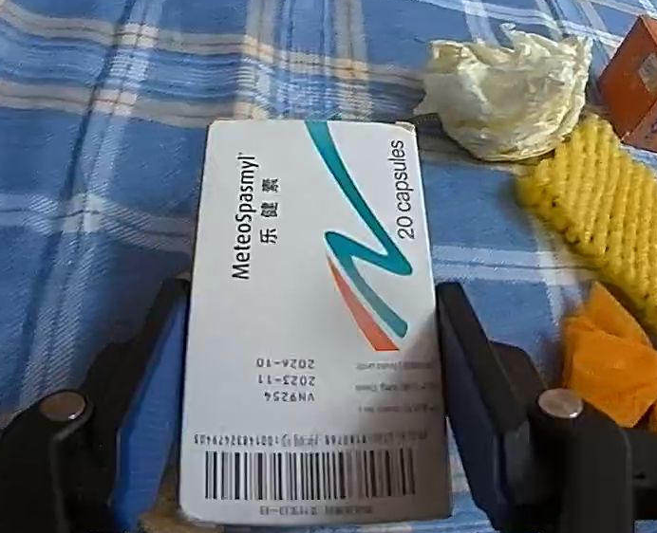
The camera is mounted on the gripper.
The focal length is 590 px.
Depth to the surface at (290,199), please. 122 millimetres.
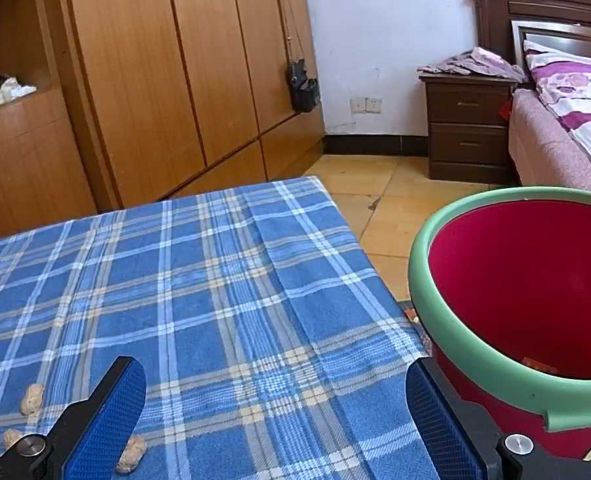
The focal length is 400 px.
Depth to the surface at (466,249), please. 366 millimetres.
